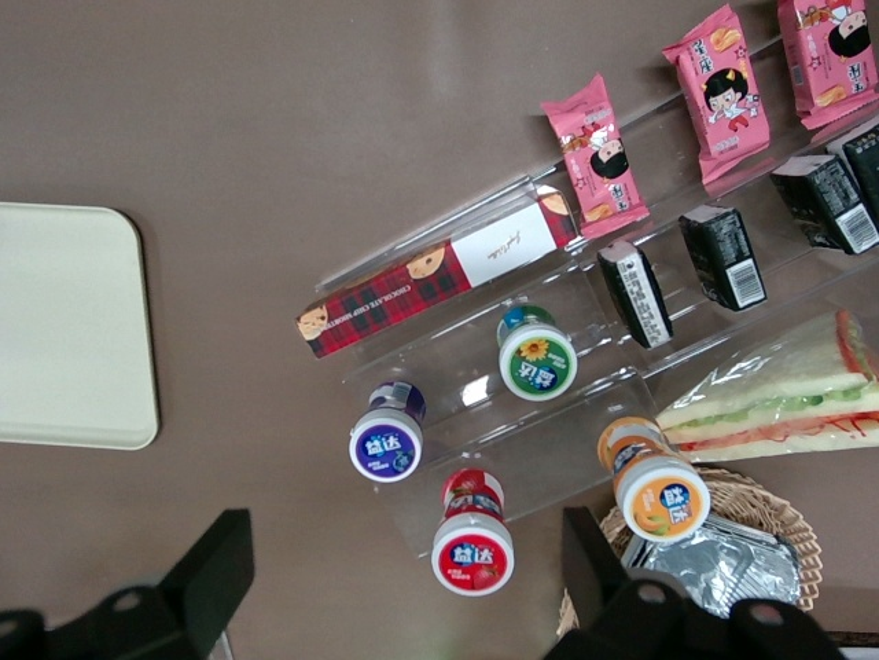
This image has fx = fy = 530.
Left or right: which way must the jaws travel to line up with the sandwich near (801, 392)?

right

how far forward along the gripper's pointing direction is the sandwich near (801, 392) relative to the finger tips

6.2 inches

